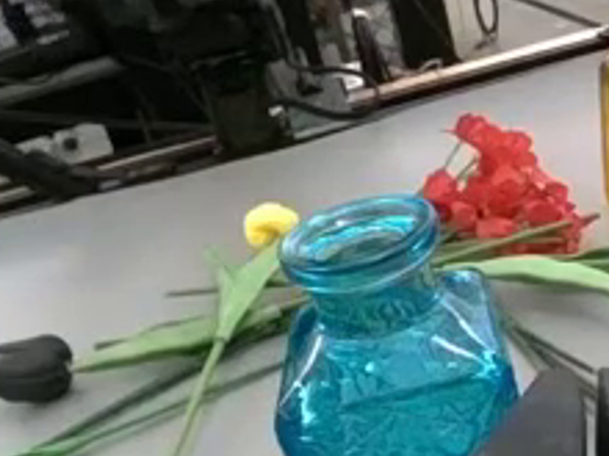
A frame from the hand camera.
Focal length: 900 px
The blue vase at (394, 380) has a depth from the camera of 24.5 centimetres.
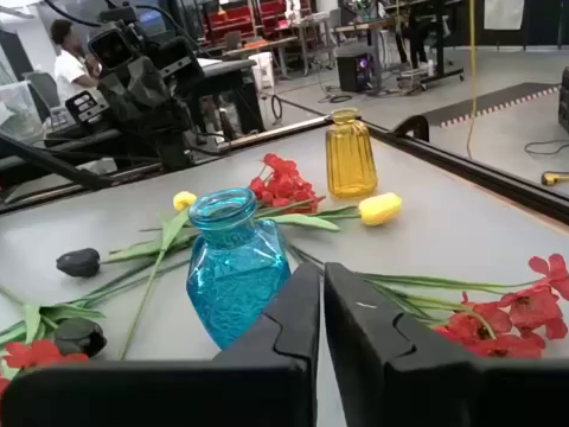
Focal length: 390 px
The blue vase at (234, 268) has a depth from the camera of 24.6 centimetres.
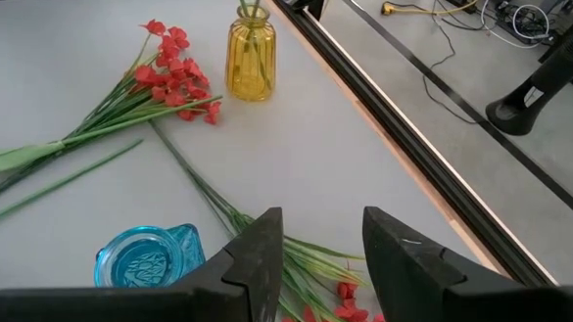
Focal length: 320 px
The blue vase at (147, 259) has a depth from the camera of 18.2 centimetres.
